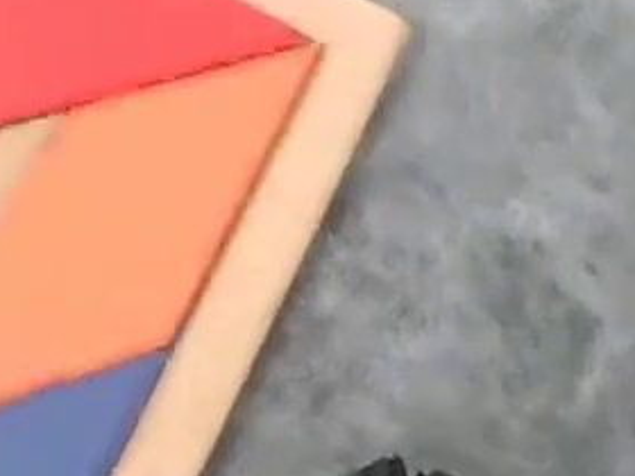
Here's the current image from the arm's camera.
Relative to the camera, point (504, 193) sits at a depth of 6 in.
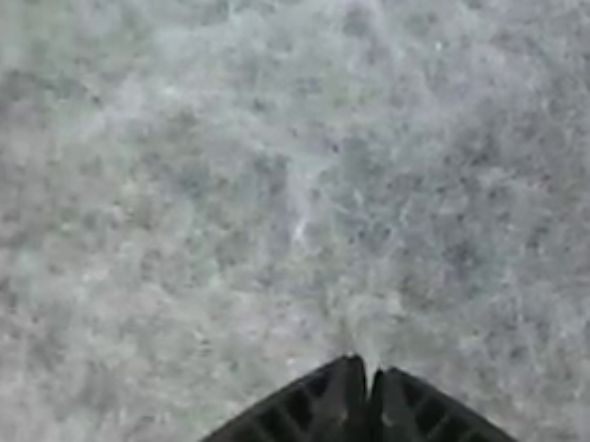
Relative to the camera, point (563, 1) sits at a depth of 5 in.
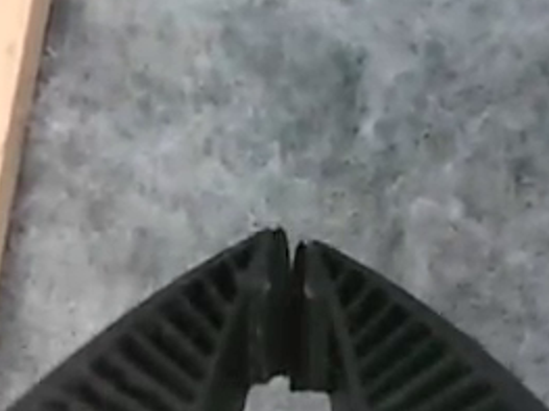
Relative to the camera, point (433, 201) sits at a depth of 5 in.
